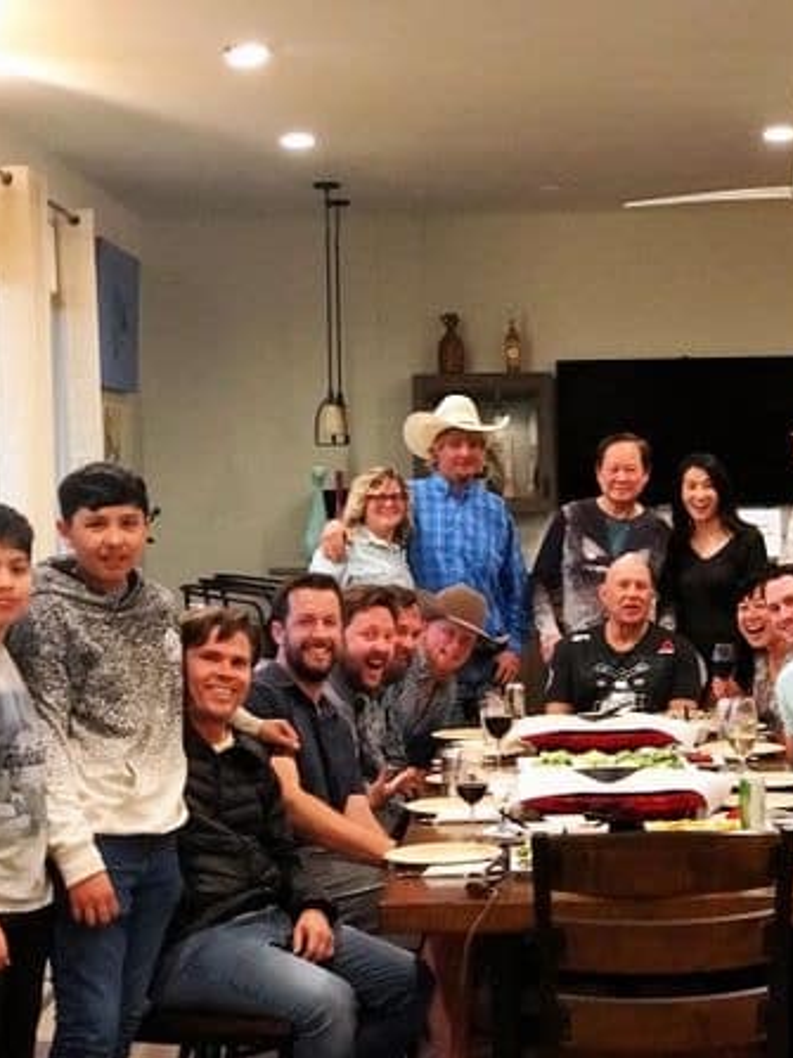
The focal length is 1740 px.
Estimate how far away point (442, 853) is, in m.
2.986
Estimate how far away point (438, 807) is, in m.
3.490
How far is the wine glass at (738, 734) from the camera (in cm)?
360.5
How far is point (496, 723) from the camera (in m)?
3.822
